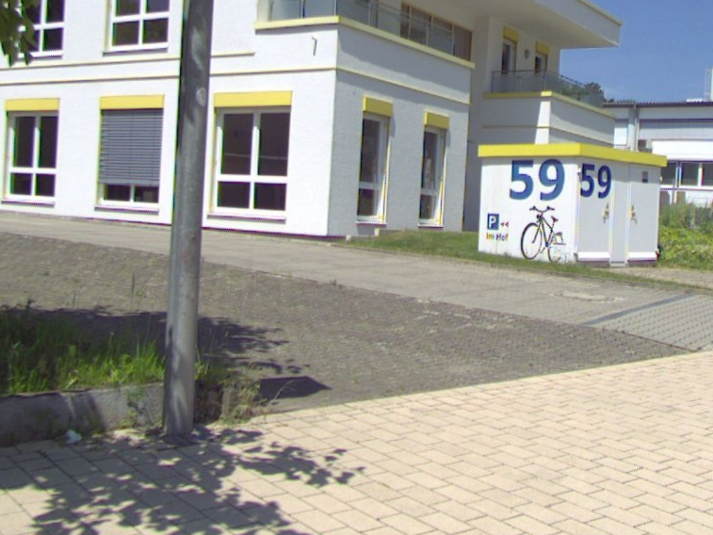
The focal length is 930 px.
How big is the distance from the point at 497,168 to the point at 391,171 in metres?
3.53

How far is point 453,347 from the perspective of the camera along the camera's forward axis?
865 cm

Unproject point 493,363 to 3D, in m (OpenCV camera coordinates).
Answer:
(1.16, 0.78, 7.96)

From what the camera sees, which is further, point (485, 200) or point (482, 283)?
point (485, 200)

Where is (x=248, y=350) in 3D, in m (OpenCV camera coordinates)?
(-0.90, 0.67, 7.94)

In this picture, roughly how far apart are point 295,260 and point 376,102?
620cm

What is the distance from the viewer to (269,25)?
19373 mm

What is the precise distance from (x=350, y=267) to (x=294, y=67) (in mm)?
6325

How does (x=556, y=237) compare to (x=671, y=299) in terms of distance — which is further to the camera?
(x=556, y=237)

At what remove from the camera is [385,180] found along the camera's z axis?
20357mm

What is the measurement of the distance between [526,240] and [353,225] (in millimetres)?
4027

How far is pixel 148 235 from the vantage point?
713 inches

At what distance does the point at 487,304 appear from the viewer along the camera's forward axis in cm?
1109

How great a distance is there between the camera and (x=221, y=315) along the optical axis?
9704mm

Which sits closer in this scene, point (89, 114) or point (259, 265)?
point (259, 265)

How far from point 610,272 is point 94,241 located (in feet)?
27.8

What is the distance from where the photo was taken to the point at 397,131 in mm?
20432

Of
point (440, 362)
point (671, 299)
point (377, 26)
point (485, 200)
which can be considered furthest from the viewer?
point (377, 26)

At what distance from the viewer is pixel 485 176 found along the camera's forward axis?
1761cm

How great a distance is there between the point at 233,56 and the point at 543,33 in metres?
14.3

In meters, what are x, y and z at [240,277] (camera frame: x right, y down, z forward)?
(-1.45, 0.11, 11.83)

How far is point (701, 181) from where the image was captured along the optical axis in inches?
1973

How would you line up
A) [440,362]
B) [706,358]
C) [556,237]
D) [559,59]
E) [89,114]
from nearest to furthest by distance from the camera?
[440,362] < [706,358] < [556,237] < [89,114] < [559,59]
